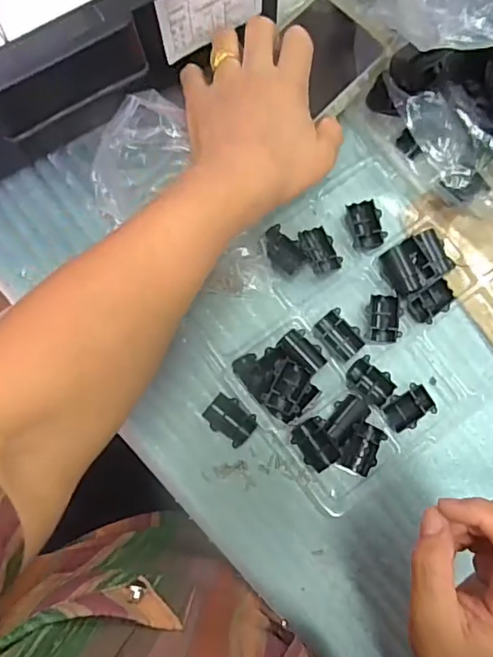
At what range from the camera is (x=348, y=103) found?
0.442 meters

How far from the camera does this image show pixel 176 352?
1.379 ft

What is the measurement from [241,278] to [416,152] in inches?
6.69

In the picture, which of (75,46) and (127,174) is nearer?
(75,46)

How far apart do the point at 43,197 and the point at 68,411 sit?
0.220 meters

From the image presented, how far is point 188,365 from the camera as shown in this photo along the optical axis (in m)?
0.416

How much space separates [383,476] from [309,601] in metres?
0.111

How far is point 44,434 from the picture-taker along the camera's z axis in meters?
0.282

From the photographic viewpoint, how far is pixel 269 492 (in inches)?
15.75

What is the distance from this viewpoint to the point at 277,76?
1.287 ft

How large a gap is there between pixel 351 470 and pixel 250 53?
0.982 ft

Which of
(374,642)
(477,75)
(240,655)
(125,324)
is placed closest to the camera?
(240,655)

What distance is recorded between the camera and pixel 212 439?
1.335 feet

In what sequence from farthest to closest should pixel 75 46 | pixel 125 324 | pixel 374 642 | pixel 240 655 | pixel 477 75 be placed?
1. pixel 477 75
2. pixel 374 642
3. pixel 75 46
4. pixel 125 324
5. pixel 240 655

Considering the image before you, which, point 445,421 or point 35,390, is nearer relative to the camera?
point 35,390

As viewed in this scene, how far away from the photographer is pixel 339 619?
15.05 inches

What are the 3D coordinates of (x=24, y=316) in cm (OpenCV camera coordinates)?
(-11.1, -0.4, 29.2)

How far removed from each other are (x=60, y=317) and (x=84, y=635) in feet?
0.511

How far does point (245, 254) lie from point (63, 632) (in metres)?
0.281

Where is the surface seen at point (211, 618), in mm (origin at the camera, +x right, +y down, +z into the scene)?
(-19, 155, 274)

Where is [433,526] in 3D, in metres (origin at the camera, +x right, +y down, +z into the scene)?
(0.103, 0.109, 0.276)

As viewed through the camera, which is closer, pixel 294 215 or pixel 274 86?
pixel 274 86

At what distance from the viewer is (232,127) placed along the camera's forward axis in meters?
0.372
